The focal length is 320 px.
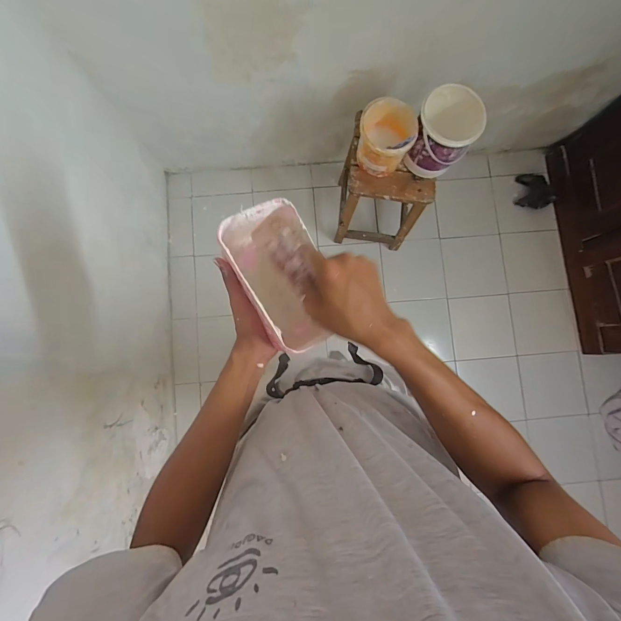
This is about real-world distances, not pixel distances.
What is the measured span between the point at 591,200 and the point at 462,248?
520mm

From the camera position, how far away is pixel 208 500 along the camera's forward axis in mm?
391

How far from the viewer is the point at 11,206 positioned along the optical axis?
2.311ft

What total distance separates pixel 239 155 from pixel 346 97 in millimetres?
516

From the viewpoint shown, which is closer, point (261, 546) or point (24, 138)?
point (261, 546)

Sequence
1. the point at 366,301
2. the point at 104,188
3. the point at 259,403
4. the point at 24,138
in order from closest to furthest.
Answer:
the point at 366,301, the point at 259,403, the point at 24,138, the point at 104,188

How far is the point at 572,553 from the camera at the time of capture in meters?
0.245

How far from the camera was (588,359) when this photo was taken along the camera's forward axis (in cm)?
150.5

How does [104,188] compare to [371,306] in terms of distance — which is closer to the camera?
[371,306]

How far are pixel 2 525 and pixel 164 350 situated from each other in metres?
0.824

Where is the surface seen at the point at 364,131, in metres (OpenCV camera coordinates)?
(0.156, -0.512, 0.921)

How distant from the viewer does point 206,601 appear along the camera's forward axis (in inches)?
7.90

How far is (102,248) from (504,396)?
1.769 meters

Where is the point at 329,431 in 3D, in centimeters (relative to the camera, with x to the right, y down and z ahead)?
(2.0, 12.7, 33.8)

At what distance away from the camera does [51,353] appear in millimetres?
792

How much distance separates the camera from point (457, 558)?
20.2 centimetres

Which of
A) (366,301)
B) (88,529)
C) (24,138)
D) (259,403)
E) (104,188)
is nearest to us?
(366,301)

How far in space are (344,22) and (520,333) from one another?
143.1 centimetres

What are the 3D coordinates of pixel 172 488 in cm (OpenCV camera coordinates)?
(-16.1, 20.7, 37.4)

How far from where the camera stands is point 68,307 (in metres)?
0.848

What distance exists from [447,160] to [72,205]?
1092 mm

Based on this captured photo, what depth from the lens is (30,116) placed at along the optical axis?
771 mm

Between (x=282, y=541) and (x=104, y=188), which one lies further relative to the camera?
(x=104, y=188)
